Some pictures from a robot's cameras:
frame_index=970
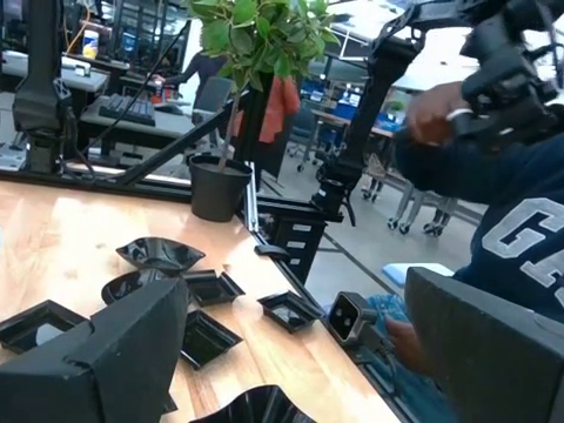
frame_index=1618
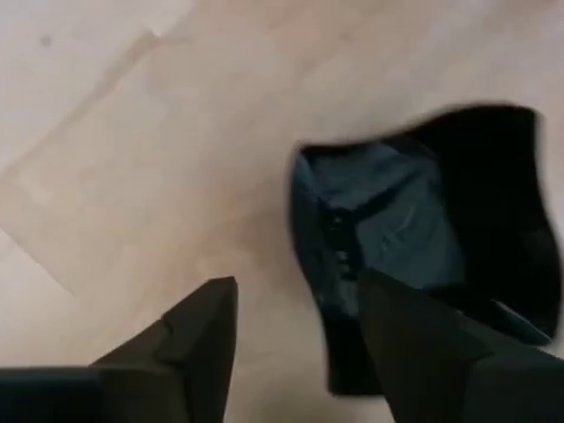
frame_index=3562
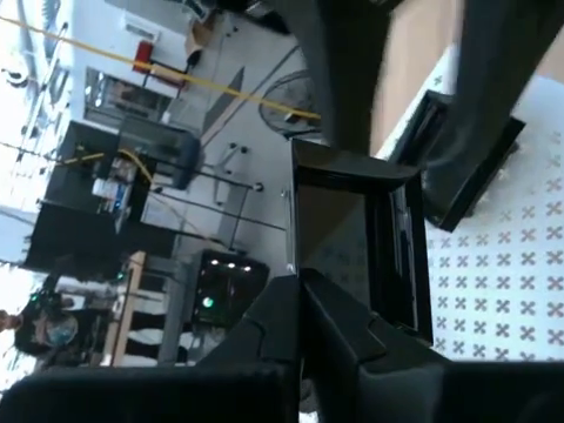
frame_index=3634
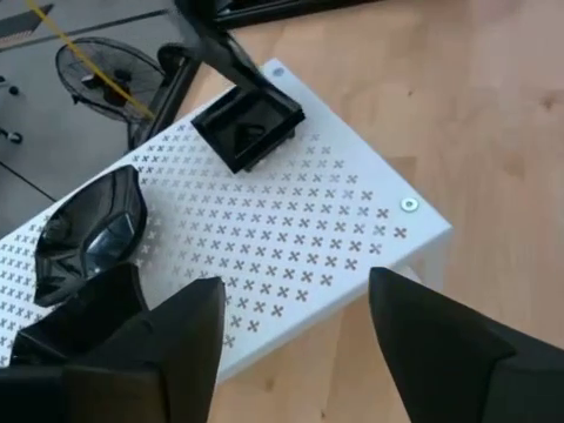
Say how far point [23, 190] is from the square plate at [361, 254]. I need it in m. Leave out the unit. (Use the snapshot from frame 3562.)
4.181
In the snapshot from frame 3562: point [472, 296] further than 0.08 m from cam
yes
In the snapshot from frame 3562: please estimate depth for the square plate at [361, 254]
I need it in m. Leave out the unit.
0.126
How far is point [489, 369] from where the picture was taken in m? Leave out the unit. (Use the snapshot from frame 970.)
0.075
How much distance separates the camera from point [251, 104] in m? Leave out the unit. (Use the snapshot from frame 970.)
0.682
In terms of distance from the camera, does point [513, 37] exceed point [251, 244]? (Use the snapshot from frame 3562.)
no
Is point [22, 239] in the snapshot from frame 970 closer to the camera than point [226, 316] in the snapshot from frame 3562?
yes
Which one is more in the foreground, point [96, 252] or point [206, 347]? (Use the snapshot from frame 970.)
point [206, 347]
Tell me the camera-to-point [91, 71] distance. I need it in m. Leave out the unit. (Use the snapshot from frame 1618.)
0.136
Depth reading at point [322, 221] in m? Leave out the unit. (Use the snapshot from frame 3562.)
0.122
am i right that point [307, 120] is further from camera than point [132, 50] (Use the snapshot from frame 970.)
yes
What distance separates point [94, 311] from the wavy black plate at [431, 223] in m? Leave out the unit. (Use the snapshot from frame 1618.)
0.134
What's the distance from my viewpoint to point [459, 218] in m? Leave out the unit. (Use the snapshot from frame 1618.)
0.143
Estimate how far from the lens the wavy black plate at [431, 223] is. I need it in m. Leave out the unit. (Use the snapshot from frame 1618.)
0.141
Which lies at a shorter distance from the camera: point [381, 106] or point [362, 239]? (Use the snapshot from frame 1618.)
point [362, 239]
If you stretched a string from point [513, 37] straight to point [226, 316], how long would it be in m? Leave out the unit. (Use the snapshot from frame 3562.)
2.559
